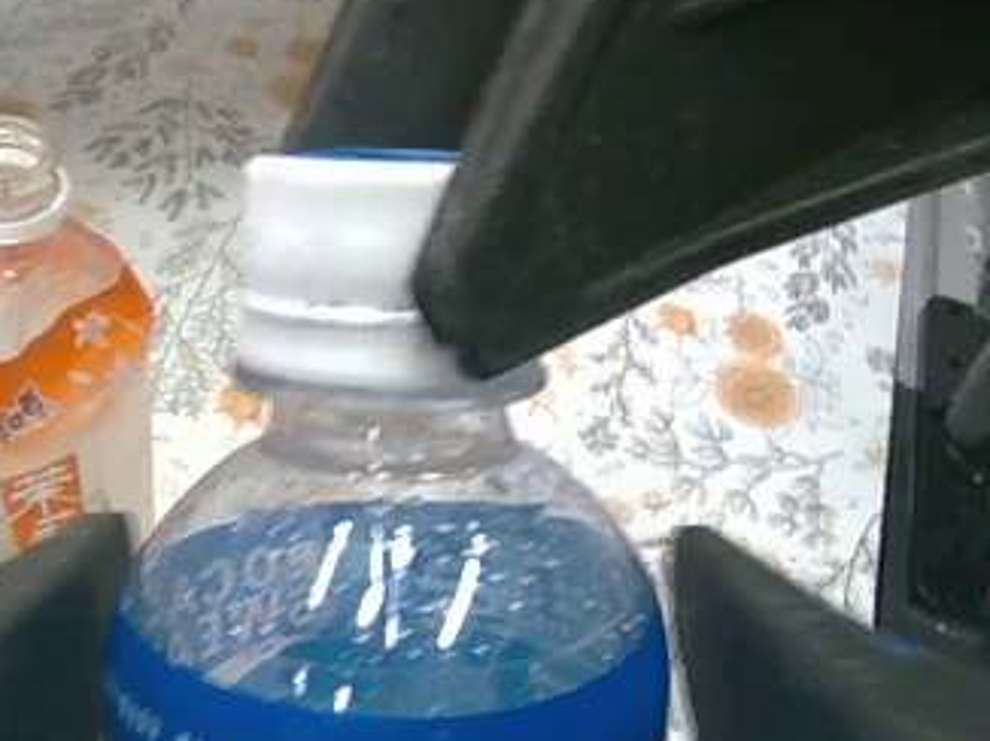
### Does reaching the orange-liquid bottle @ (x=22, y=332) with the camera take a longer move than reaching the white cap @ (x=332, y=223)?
yes

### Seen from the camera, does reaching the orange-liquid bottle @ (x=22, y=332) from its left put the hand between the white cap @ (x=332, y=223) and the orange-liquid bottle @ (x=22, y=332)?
no

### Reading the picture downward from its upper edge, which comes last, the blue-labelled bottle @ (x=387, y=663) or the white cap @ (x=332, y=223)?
the blue-labelled bottle

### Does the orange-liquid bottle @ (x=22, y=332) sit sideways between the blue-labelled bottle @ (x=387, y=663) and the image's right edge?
no

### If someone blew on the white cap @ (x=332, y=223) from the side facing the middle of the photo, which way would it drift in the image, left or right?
left

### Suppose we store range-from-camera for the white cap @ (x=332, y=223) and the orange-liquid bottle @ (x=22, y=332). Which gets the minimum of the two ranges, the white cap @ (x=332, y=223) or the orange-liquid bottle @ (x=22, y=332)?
the white cap

